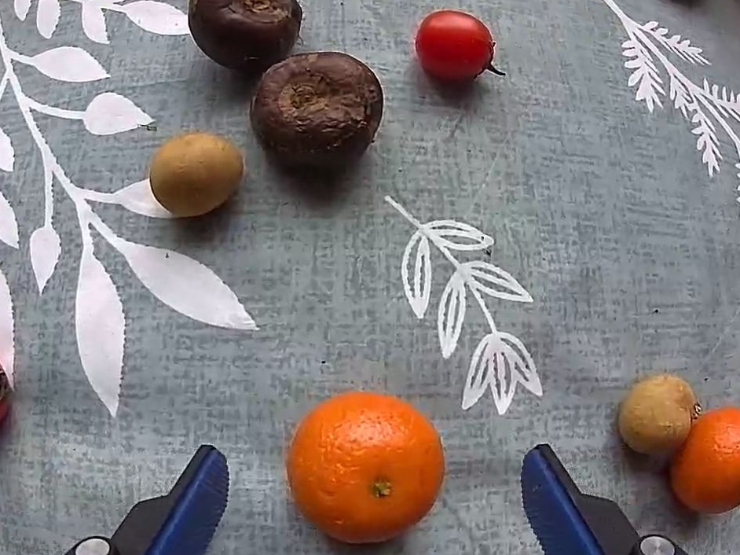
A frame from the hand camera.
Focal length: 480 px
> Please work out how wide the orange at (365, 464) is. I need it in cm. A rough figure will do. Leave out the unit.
4
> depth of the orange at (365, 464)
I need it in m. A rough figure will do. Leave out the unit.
0.11
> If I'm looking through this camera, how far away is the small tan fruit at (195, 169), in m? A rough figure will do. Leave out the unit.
0.12
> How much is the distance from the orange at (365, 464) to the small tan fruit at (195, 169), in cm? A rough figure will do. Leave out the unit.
9
